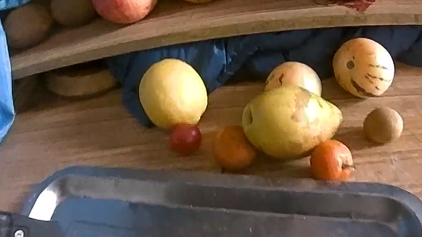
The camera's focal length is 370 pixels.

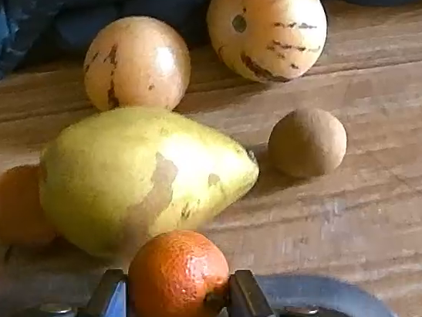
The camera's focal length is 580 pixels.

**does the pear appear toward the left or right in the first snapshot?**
right

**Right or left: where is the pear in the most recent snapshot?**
left

